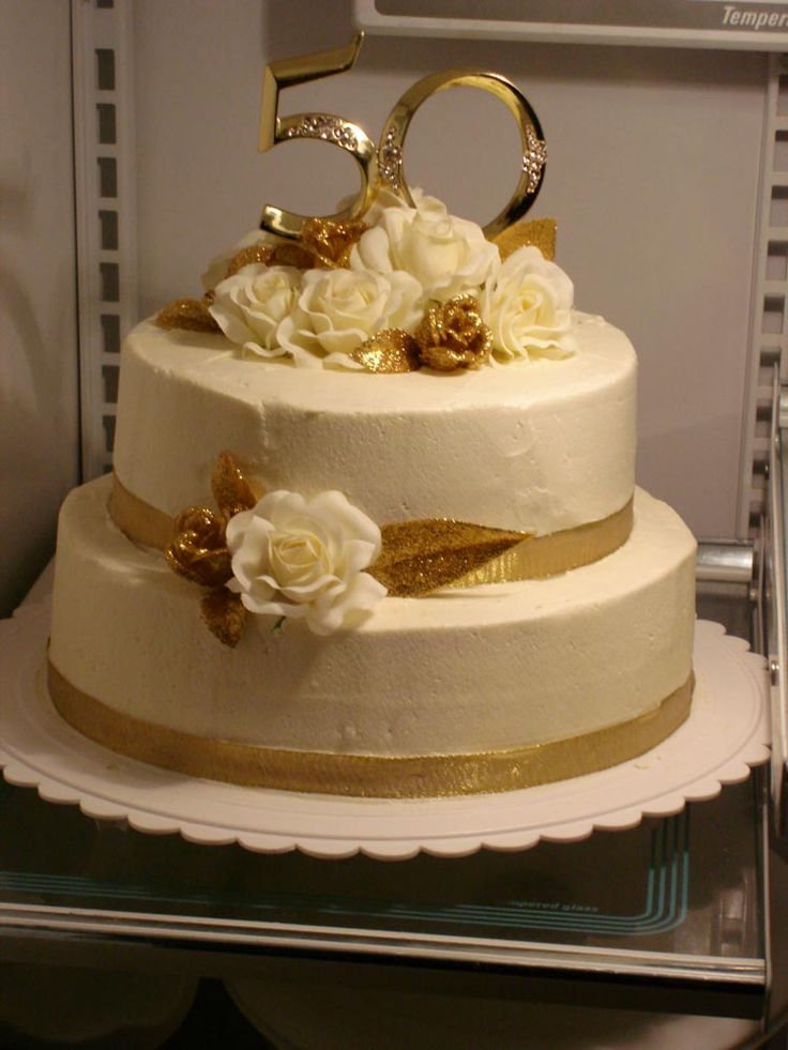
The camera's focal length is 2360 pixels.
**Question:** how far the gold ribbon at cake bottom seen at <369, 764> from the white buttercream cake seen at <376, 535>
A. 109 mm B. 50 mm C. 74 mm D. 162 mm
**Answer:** A. 109 mm

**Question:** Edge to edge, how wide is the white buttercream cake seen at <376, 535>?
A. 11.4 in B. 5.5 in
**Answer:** A. 11.4 in

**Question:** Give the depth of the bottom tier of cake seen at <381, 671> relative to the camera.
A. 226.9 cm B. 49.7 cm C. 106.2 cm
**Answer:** C. 106.2 cm

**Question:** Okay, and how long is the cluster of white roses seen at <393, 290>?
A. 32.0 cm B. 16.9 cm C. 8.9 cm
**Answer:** B. 16.9 cm

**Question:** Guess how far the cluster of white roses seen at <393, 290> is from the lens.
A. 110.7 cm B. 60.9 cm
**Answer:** A. 110.7 cm

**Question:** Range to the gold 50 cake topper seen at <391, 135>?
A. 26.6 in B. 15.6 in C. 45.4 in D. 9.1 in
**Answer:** C. 45.4 in

